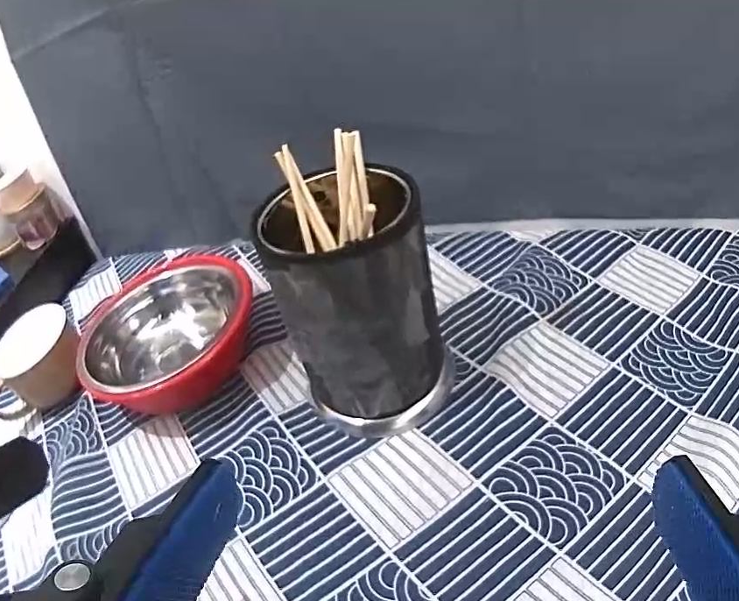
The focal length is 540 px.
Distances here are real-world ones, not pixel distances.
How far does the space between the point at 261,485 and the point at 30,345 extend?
0.285 metres

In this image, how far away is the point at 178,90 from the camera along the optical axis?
1.648 feet

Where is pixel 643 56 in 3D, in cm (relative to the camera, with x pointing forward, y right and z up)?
(38.7, 22.9, 21.5)

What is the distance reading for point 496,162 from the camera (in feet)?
1.617

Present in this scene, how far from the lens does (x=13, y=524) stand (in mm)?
379

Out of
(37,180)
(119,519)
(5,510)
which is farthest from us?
(37,180)

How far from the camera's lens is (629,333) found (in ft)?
1.333

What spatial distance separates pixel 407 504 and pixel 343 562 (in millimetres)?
59

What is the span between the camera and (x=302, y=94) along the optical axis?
1.586 ft

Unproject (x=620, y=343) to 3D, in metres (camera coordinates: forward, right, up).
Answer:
(0.401, 0.202, -0.035)

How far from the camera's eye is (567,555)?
0.285 meters

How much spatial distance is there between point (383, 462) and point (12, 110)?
62.4 centimetres

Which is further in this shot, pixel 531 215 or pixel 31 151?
pixel 31 151

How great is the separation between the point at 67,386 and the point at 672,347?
55.5 cm

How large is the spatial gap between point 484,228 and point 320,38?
253 millimetres

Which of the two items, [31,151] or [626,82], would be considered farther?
[31,151]

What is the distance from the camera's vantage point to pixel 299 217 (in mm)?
359

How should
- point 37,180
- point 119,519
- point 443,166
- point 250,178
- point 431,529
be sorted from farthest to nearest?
point 37,180
point 250,178
point 443,166
point 119,519
point 431,529

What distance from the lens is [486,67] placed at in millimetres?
431

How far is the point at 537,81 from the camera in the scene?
0.430 metres

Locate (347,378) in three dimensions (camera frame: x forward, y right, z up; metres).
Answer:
(0.352, -0.015, -0.051)

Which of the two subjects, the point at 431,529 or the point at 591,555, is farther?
the point at 431,529

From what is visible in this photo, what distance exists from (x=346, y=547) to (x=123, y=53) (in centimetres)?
50.9
